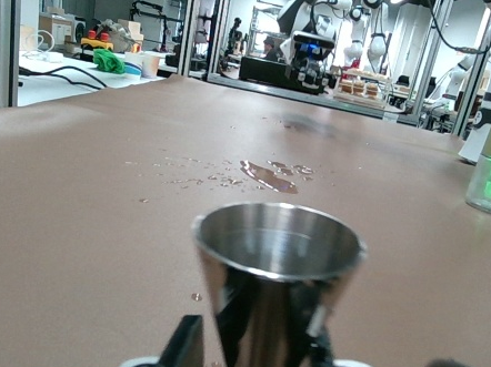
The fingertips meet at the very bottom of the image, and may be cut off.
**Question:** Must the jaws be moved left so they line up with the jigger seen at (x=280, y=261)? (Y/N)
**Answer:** N.

